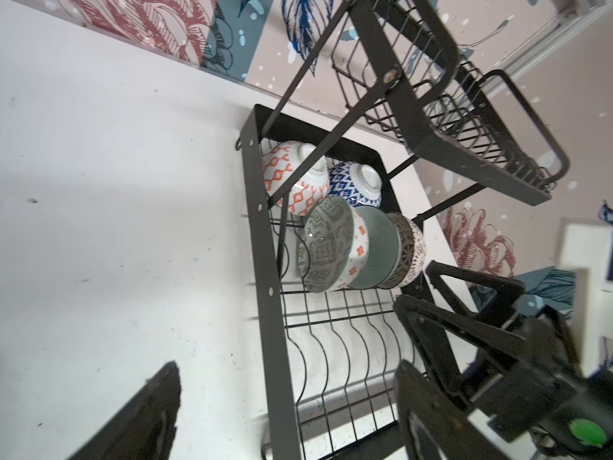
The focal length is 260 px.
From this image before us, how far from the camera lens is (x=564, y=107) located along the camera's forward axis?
0.592 metres

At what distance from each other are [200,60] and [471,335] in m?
0.537

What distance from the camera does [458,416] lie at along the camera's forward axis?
7.2 centimetres

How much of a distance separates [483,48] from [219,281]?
0.740m

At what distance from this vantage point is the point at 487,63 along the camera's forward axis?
65.0 cm

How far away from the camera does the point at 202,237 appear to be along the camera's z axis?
309mm

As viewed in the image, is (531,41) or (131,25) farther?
(531,41)

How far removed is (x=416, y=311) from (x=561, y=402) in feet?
0.277

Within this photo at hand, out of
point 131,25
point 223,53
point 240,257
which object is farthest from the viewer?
point 223,53

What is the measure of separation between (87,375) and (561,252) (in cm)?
36.1

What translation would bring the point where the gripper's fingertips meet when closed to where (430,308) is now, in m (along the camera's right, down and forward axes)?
(0.098, 0.005, 0.103)

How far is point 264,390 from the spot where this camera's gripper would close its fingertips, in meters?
0.225

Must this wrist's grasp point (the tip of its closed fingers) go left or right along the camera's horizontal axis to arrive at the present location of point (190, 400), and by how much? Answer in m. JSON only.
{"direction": "left", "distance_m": 0.103}

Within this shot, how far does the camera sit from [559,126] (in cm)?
59.6

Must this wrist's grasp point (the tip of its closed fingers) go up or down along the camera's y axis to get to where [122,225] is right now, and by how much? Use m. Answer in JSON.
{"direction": "up", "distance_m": 0.053}

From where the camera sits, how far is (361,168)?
1.420 ft

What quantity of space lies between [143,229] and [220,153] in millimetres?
159

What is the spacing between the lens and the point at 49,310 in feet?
0.664

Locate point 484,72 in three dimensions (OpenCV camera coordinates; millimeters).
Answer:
(438, -367, 672)

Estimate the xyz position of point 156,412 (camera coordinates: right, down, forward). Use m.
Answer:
(-0.045, 0.051, 0.075)

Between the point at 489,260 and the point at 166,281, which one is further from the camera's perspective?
the point at 489,260

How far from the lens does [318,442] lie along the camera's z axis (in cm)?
29.2

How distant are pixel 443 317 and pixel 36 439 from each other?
1.001 ft

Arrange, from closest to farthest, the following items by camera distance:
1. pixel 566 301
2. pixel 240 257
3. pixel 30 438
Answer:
pixel 30 438
pixel 240 257
pixel 566 301

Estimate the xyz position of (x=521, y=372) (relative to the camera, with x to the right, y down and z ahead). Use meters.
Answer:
(0.121, 0.076, 0.158)

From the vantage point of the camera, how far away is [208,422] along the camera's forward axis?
0.794ft

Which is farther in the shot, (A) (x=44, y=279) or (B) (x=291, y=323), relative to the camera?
(B) (x=291, y=323)
